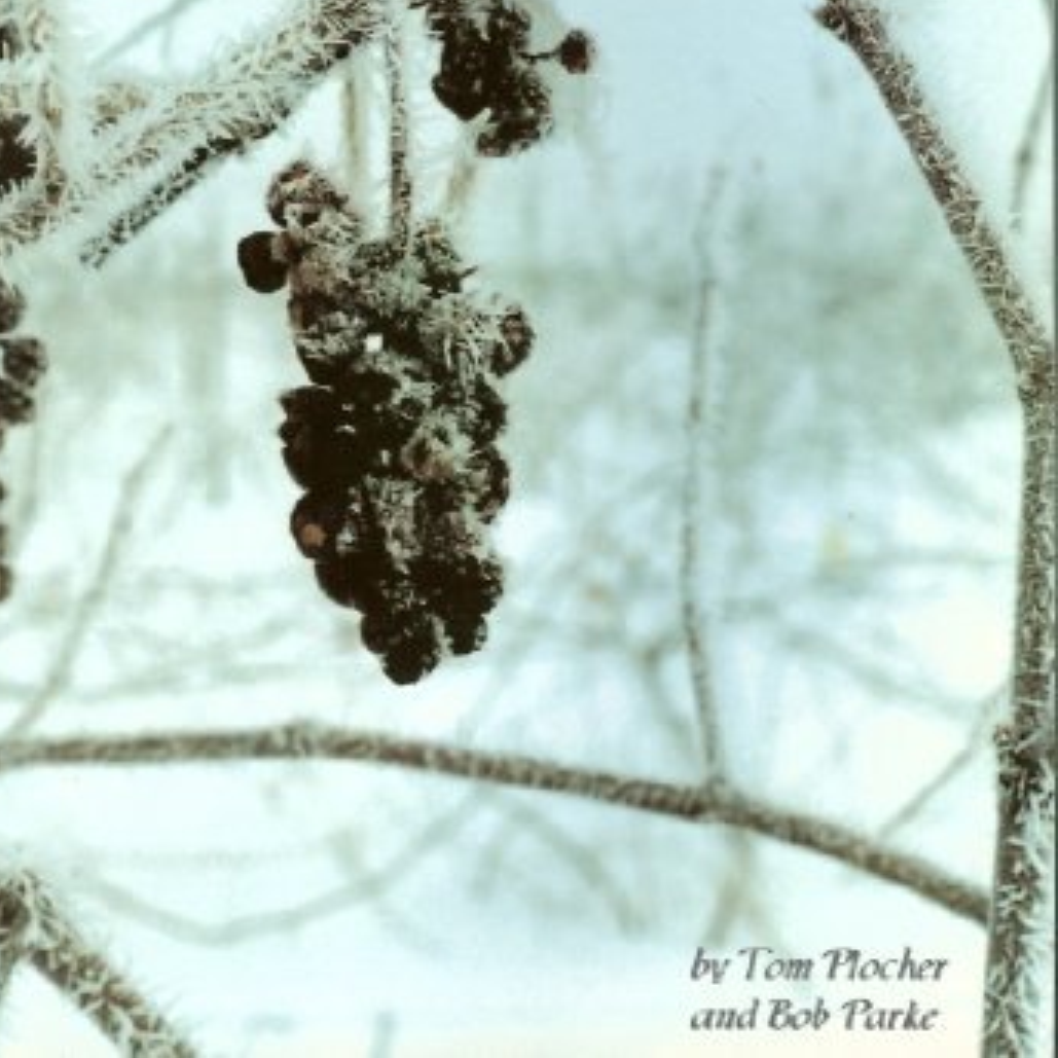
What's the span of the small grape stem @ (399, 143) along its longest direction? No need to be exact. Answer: Roughly 2 inches.
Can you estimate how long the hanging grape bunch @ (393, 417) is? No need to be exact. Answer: Roughly 5 inches.
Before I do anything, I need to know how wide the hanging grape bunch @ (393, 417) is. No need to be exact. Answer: Roughly 2 inches.
